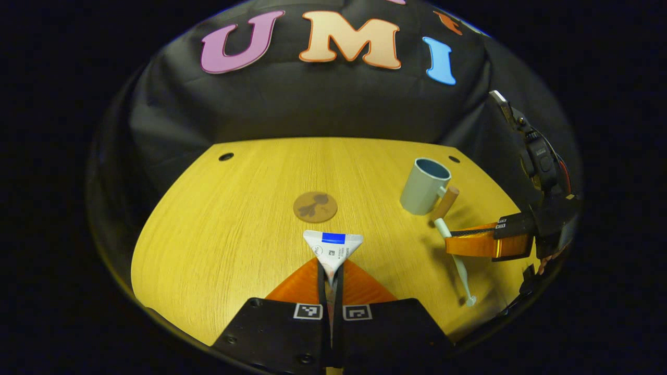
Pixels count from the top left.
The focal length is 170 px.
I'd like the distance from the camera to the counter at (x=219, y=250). approximately 20.3 cm
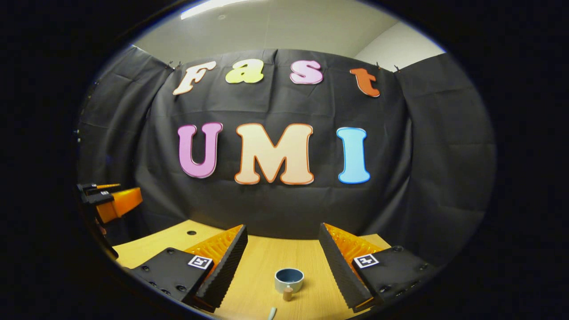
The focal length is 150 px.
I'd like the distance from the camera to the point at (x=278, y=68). approximately 69.0 cm
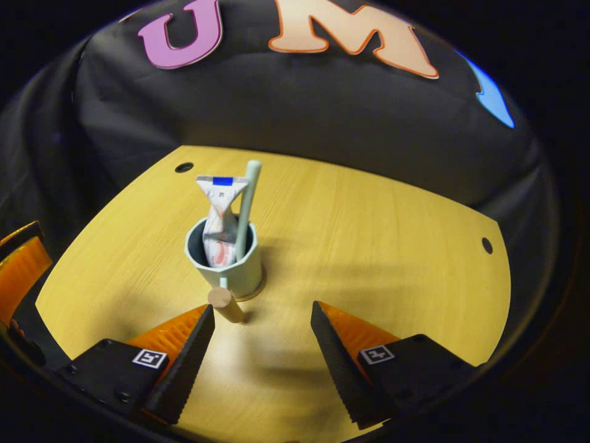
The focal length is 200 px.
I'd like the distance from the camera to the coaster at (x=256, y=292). approximately 26.3 cm
